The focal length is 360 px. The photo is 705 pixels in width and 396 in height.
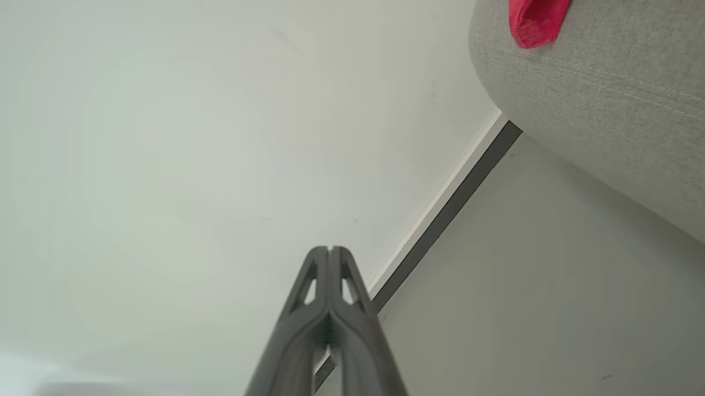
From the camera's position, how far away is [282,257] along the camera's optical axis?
2.559 ft

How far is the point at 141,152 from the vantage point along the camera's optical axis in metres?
0.624

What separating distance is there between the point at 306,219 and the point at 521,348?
0.452 meters

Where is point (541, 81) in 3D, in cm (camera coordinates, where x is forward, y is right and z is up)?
(29.2, 14.4, 8.9)

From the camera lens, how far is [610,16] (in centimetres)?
22.4

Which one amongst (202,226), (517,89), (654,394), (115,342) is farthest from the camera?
(115,342)

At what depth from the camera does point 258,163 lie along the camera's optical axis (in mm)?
671

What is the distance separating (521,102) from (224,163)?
1.654 ft

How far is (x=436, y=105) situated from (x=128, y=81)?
0.519 metres

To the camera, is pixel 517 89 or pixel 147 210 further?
pixel 147 210

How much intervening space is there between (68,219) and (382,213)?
619 mm

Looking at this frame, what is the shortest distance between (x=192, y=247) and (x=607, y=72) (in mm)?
725

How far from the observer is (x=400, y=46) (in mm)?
619

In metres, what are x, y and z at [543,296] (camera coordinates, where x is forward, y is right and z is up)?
(0.555, 0.295, -0.152)

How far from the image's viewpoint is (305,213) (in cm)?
73.7

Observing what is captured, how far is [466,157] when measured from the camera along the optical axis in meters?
0.734

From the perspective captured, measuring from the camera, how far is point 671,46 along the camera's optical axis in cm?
18.9

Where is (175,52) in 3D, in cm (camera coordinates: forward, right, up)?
(56.4, -27.5, 22.6)

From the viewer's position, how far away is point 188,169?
0.654 m

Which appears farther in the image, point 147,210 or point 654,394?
point 147,210

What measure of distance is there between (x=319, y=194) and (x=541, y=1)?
0.517 metres

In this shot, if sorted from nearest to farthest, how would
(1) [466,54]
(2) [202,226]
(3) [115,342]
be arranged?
(1) [466,54] → (2) [202,226] → (3) [115,342]

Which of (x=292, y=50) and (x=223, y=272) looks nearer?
(x=292, y=50)
